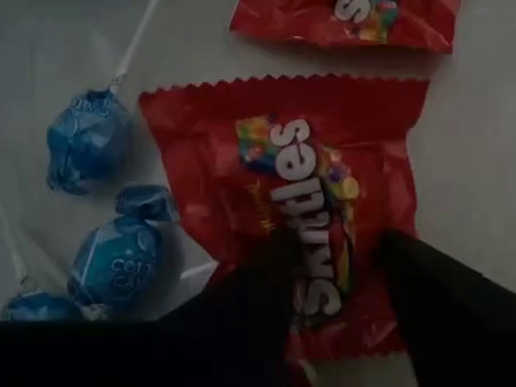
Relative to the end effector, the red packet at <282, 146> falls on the left.
